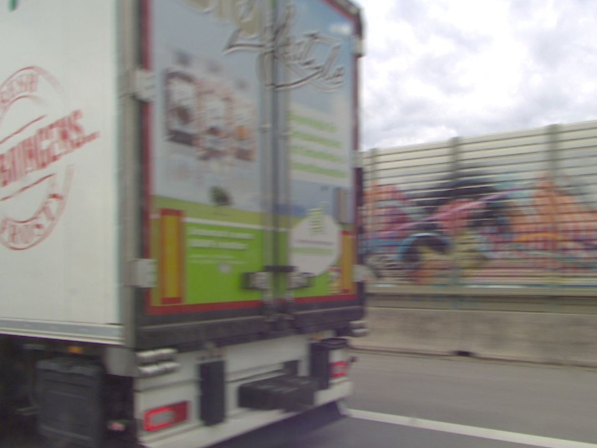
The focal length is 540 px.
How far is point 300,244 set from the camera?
292cm

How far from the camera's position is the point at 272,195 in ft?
9.60

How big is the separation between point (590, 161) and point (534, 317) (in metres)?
3.14

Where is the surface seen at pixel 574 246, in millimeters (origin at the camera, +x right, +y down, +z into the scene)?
(5183, 387, 9764)

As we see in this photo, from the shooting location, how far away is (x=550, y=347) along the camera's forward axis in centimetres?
855

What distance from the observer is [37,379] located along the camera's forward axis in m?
4.03

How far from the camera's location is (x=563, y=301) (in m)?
9.79

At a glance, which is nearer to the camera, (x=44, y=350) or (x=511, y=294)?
(x=44, y=350)

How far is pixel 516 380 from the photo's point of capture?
755 cm

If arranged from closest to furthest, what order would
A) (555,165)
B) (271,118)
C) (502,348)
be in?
(271,118)
(502,348)
(555,165)

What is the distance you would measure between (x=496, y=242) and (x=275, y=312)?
898cm

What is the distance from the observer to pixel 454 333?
9.64 m

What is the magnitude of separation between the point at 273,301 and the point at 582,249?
8.88 metres

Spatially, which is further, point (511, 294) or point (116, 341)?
point (511, 294)

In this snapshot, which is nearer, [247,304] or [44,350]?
[247,304]

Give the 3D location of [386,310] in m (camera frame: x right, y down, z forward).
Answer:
(0.62, 0.59, 3.76)

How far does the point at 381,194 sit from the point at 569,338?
6308 millimetres

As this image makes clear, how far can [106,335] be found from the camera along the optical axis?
10.8 feet

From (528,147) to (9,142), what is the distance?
925cm

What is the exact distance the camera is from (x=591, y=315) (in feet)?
31.0

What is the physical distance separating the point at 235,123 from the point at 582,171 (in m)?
9.05

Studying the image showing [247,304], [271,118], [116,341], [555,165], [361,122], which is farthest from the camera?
[555,165]

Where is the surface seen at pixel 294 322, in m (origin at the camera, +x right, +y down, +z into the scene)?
(-0.02, 0.50, 2.83)
